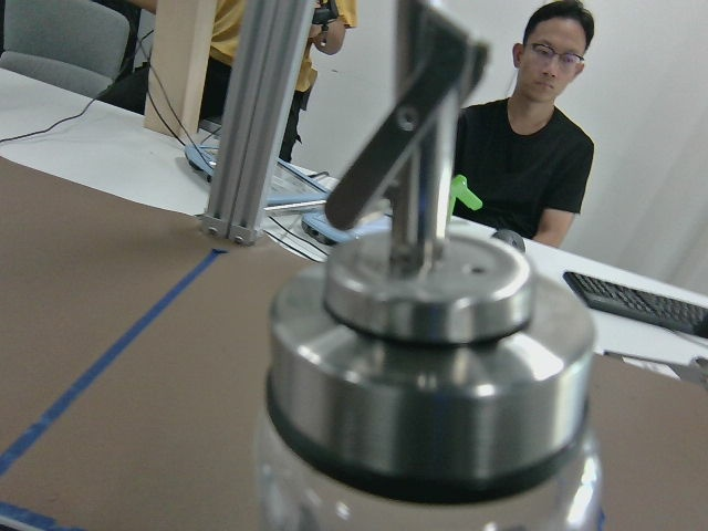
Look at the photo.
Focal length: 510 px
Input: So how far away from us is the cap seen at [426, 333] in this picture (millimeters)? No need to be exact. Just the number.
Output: 174
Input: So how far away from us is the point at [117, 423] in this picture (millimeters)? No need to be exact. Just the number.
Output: 345
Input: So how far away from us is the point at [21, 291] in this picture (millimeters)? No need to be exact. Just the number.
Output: 434
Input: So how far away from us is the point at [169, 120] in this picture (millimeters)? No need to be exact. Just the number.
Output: 1218
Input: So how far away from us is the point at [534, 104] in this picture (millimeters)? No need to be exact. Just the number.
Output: 1453
